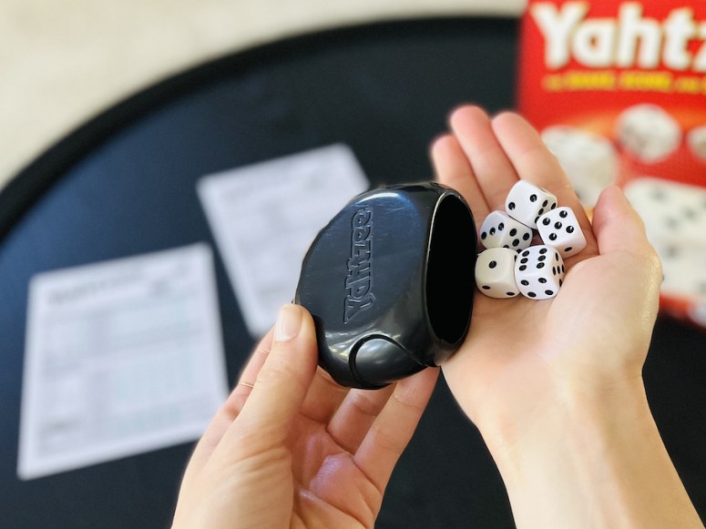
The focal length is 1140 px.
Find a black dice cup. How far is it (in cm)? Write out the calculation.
Location: (390, 282)
Opposite edges: (345, 385), (436, 184)
Size in pixels = √((436 − 345)² + (385 − 184)²) = 221 px
Real size ≈ 10.3 cm
Distance = focal length × real size / size in pixels = 1140 × 10.3 / 221 = 53.1 cm
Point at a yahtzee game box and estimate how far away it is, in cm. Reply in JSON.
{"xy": [691, 105], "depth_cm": 62.3}
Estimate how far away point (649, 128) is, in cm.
64.3
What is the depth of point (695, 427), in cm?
64.3
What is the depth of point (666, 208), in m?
0.665
